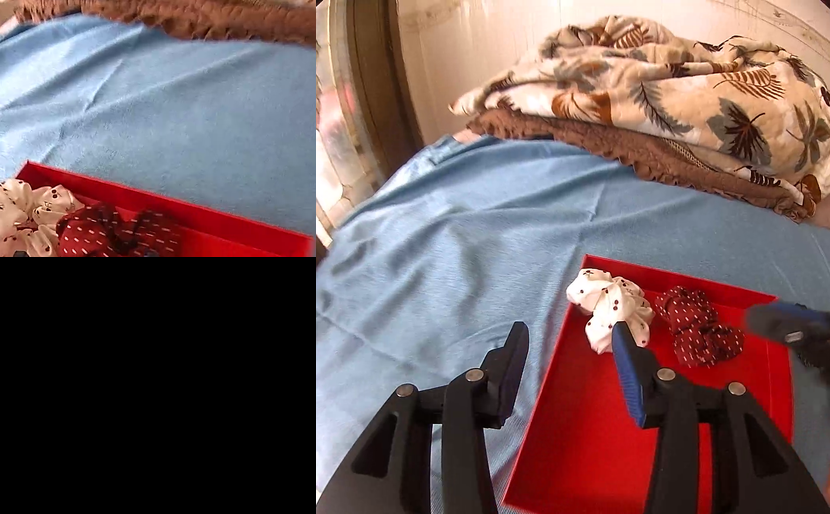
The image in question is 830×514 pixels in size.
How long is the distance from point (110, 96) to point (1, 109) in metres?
0.17

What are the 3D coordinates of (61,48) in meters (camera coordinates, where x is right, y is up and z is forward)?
(-0.145, 0.130, 0.434)

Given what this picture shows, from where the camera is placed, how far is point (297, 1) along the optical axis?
30.0 centimetres

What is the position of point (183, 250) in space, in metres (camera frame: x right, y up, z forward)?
(0.020, -0.081, 0.188)

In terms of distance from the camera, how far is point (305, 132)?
239 mm

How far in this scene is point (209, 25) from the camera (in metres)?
0.38

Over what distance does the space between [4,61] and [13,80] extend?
0.07 metres

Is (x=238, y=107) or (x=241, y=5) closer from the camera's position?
(x=238, y=107)

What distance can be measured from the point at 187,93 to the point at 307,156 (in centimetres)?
13.6

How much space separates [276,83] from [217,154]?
112 millimetres

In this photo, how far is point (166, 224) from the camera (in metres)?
0.18

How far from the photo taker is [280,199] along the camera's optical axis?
0.665 ft

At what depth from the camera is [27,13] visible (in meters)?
0.56

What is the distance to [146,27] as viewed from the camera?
1.297 ft

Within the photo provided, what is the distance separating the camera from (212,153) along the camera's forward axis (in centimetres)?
24.6

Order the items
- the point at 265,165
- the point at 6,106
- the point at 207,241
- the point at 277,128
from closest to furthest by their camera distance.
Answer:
1. the point at 207,241
2. the point at 265,165
3. the point at 277,128
4. the point at 6,106

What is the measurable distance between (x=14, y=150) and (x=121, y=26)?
0.757ft

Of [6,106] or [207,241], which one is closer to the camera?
[207,241]

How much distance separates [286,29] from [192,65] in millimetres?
134

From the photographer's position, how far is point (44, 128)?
0.32 metres

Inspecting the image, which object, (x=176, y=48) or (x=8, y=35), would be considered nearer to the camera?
(x=176, y=48)

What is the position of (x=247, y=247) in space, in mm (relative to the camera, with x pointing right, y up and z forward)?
(64, -75, 180)

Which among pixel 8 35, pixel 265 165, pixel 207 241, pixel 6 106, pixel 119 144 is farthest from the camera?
pixel 8 35
